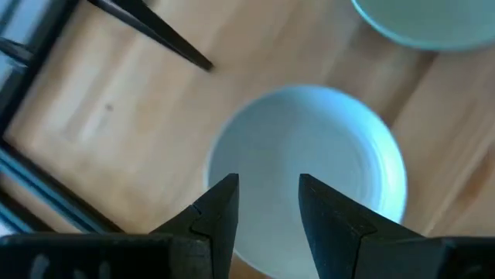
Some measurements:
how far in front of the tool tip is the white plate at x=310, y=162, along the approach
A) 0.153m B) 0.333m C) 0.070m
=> A)
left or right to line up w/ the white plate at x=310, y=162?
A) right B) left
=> A)
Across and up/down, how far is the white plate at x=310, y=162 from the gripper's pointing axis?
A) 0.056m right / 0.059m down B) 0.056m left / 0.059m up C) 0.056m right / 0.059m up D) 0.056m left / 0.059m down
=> A)
